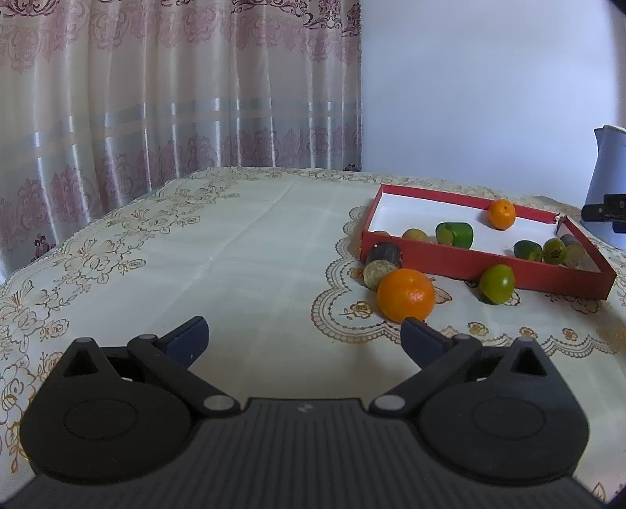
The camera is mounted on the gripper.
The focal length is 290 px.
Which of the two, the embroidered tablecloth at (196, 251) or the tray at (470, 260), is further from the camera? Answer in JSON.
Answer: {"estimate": "embroidered tablecloth"}
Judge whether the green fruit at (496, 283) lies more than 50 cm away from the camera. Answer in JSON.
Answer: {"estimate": false}
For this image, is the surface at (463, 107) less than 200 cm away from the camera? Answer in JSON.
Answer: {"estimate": true}
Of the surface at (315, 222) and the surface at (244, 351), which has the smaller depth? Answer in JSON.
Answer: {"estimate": "surface at (244, 351)"}
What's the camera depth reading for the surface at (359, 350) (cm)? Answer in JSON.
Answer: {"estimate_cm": 19}
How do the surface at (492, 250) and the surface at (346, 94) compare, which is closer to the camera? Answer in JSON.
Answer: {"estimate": "surface at (492, 250)"}
